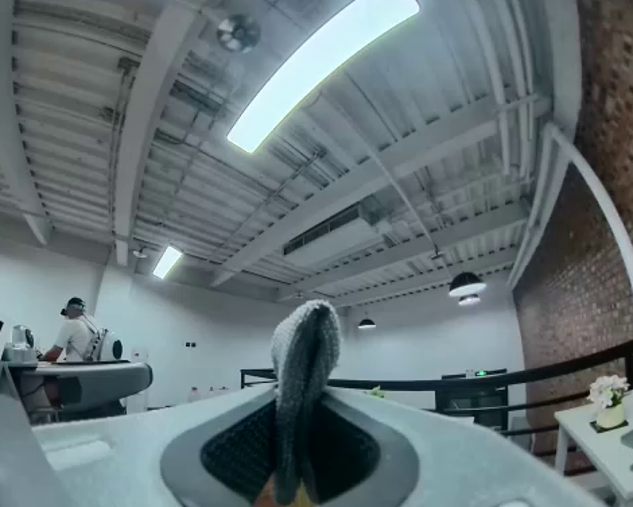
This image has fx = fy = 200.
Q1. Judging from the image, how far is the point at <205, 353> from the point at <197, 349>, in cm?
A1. 19.7

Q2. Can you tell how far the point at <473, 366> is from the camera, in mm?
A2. 4420

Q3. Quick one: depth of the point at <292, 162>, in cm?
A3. 200.4

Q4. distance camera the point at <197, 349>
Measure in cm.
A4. 345.0

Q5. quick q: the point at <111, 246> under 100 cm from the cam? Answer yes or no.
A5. no

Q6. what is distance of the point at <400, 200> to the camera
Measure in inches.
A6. 99.1

